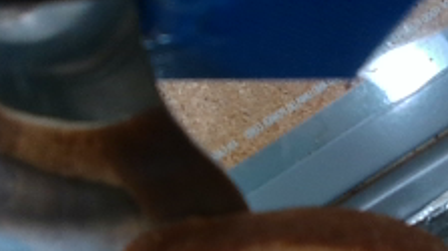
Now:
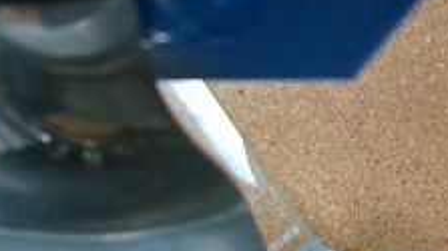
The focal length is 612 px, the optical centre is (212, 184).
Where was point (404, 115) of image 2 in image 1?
out of view
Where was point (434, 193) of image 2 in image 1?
out of view
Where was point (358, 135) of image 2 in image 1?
out of view
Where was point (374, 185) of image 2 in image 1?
out of view
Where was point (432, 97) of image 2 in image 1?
out of view
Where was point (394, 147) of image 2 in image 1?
out of view
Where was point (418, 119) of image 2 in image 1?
out of view
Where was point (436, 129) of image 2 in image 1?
out of view
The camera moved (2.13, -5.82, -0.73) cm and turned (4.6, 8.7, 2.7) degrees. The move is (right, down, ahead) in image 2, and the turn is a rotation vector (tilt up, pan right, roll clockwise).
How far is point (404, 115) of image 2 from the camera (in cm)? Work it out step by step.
In image 1: out of view, so can't triangulate
Depth by eye ~ 27.1 cm
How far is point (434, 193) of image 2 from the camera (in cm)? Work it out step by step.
In image 1: out of view, so can't triangulate
Depth by eye ~ 27.5 cm
